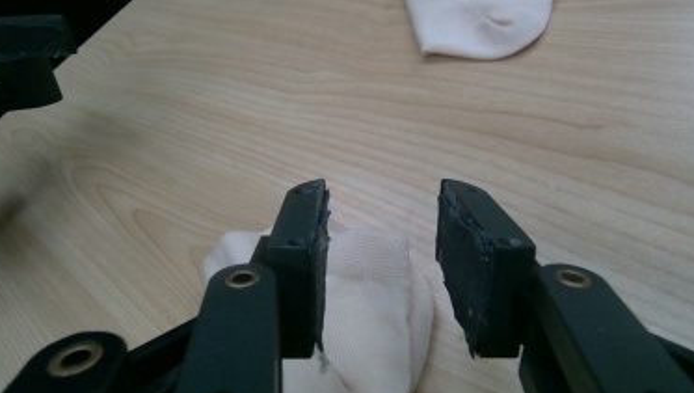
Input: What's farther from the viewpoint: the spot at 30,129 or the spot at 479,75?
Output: The spot at 30,129.
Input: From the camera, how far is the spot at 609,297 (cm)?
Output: ~6.3 cm.
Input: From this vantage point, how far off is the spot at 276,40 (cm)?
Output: ~28.8 cm.
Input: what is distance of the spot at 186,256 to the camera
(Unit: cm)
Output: ~20.4 cm.
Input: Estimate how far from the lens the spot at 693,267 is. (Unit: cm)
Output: ~12.7 cm.
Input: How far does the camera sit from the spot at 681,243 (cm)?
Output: ~13.1 cm.
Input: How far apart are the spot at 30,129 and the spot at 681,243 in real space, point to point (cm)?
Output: ~44.6 cm.
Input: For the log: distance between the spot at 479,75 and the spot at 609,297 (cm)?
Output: ~16.1 cm.
